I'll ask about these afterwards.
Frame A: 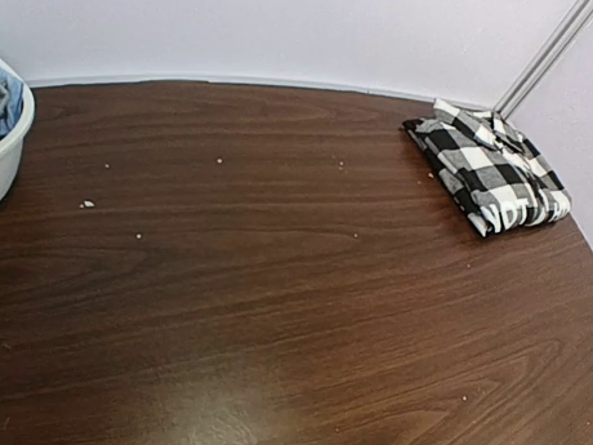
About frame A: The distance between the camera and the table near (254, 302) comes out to 34.5 centimetres.
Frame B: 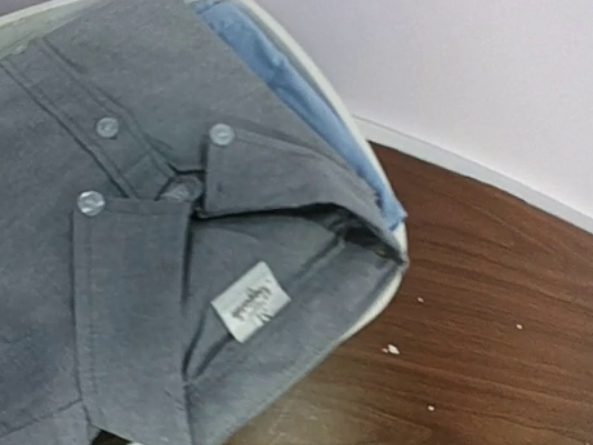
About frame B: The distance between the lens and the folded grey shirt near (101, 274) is 17.1 centimetres.
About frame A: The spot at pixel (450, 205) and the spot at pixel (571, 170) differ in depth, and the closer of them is the spot at pixel (450, 205).
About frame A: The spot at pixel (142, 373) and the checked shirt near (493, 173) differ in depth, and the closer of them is the spot at pixel (142, 373).
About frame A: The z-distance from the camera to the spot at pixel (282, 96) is 53.8 centimetres.
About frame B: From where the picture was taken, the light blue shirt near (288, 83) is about 26.8 centimetres away.
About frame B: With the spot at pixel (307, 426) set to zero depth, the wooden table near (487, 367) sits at 6.0 centimetres.
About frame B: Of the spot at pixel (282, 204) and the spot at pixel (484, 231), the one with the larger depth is the spot at pixel (484, 231).
